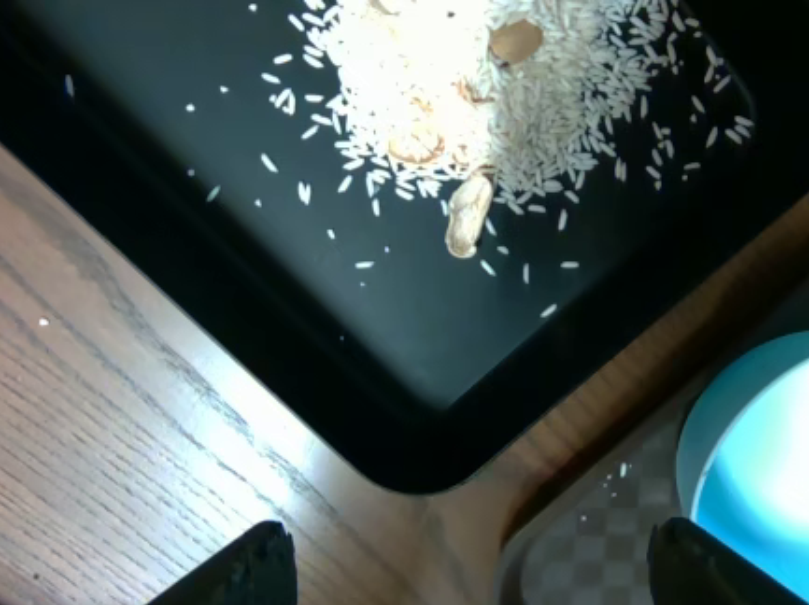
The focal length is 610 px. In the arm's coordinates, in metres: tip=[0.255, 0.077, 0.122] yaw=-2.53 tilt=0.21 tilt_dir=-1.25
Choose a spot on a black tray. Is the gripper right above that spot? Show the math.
Black tray: pixel (415, 363)
Spot straight below the gripper: (444, 340)
Error right in the picture ≈ -0.010 m
Error up in the picture ≈ -0.009 m
Picture right, in the arm's axes = (cos(yaw), sin(yaw)) = (cos(-2.53), sin(-2.53)) = (-0.819, -0.574)
Picture up, in the arm's axes = (-sin(yaw), cos(yaw)) = (0.574, -0.819)
Move = error right × picture right + error up × picture up = -0.010 × (-0.819, -0.574) + (-0.009) × (0.574, -0.819) = (0.003, 0.013) m
New position = tip + move = (0.255, 0.077) + (0.003, 0.013) = (0.258, 0.090) m
Distance to move = √(0.003² + 0.013²) = 0.013 m
Lined up (within 0.02 m)? 0.013 < 0.02, so yes
